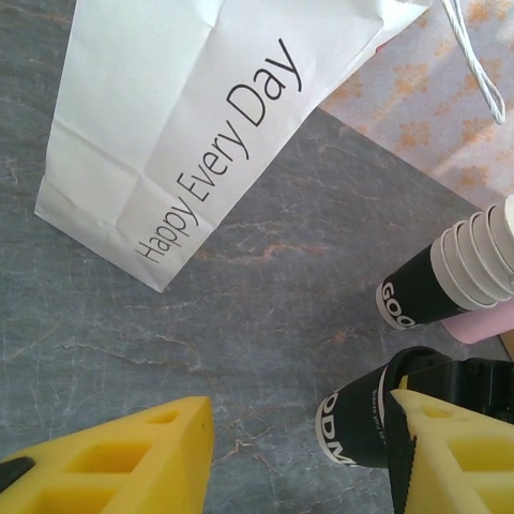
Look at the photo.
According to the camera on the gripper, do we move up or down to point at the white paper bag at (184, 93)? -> up
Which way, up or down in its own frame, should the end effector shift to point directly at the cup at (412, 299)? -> down
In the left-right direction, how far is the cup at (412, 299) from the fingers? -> 11.7 cm to the right
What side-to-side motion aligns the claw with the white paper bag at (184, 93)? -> 5.7 cm to the left
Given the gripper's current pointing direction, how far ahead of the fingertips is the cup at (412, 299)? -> around 31.0 cm
